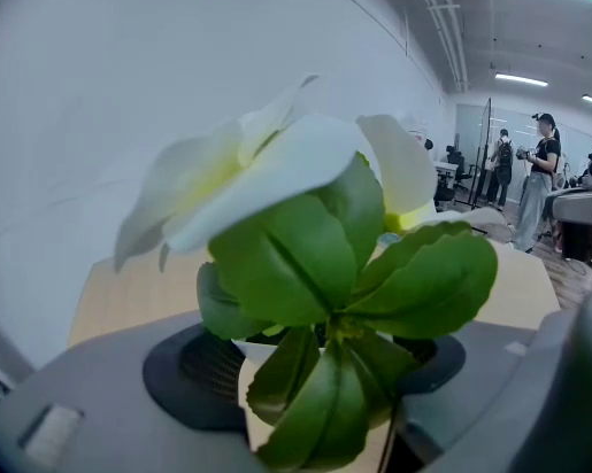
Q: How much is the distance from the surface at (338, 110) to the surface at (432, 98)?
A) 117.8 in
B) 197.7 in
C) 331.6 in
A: A
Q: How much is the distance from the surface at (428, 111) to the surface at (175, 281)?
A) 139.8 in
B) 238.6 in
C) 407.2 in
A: A
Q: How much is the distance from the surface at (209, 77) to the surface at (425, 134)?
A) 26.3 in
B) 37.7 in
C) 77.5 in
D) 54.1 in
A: C
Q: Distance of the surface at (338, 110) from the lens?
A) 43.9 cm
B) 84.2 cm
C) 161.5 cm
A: B
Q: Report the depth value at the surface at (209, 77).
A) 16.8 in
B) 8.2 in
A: A
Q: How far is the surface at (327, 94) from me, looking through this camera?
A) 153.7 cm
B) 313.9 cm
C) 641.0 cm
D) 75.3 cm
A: D
